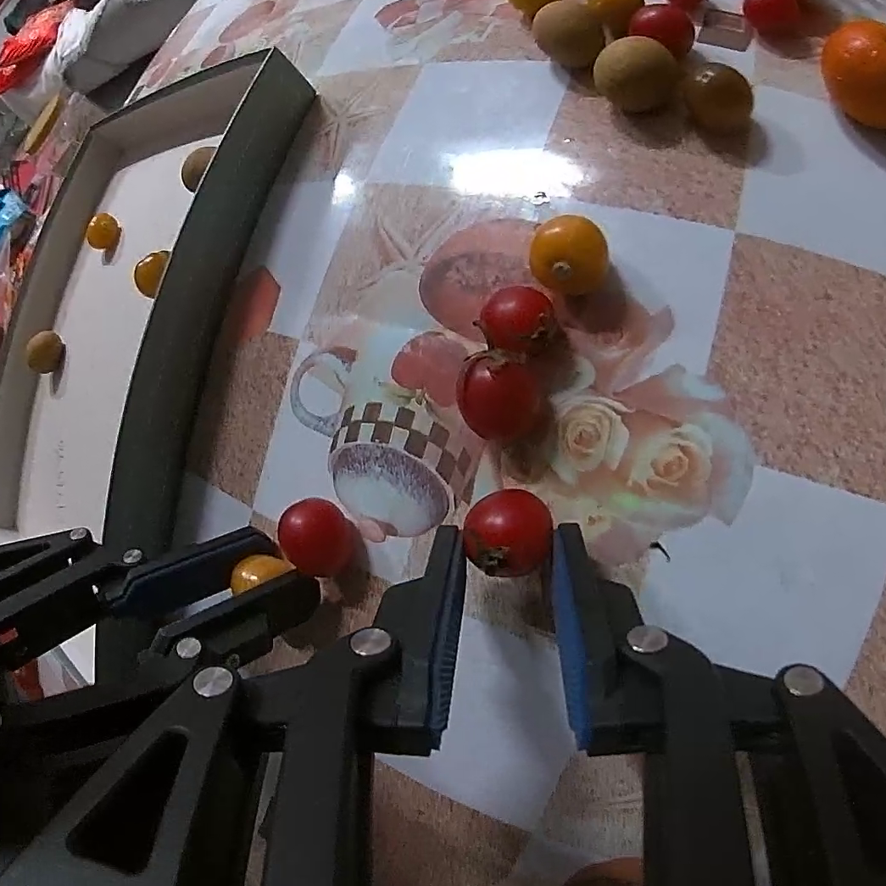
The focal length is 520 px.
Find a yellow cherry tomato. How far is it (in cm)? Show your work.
Position in the image: (571, 259)
Opposite edges: (532, 241), (608, 267)
Size in the image = √((608 - 532)² + (267 - 241)²) = 80 px
Physical size ≈ 2.1 cm
Distance from the camera = focal length · physical size / size in the image = 520 · 2.1 / 80 = 13.7 cm
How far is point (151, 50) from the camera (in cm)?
122.3
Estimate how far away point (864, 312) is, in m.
0.119
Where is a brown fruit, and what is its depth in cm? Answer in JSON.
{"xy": [637, 72], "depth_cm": 13.1}
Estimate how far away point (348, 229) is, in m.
0.176
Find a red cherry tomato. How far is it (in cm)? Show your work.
Position in the image: (509, 527)
Opposite edges: (462, 532), (552, 532)
Size in the image = 552 - 462 = 90 px
Physical size ≈ 2.0 cm
Distance from the camera = focal length · physical size / size in the image = 520 · 2.0 / 90 = 11.6 cm
